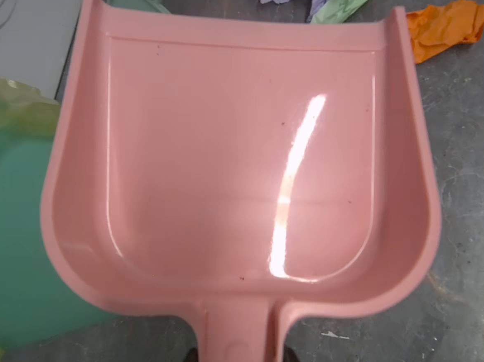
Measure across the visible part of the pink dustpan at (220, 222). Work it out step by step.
Actual size ≈ 13.4 cm
Edges: (41, 212), (439, 235)
Size in pixels = sqrt((439 - 41)^2 + (235 - 212)^2) = 399 px
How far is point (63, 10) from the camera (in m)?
0.544
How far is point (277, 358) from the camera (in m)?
0.076
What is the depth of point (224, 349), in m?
0.078
